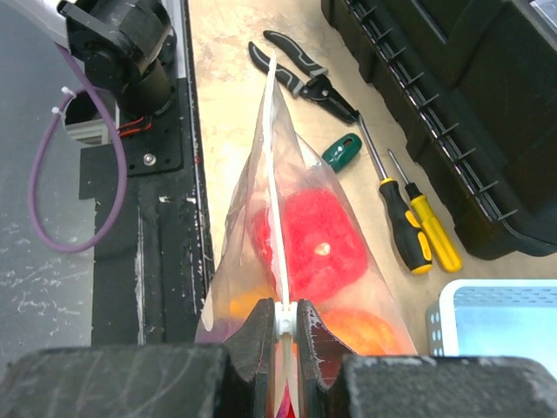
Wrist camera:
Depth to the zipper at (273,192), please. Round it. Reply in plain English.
The camera is 16cm from the zipper at (273,192).
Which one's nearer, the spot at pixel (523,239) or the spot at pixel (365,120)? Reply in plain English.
the spot at pixel (523,239)
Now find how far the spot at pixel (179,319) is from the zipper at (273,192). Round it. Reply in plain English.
Somewhere around 25cm.
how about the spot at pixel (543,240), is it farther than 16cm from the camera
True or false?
true
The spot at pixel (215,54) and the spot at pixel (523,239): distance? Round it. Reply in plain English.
About 42cm, straight-line.
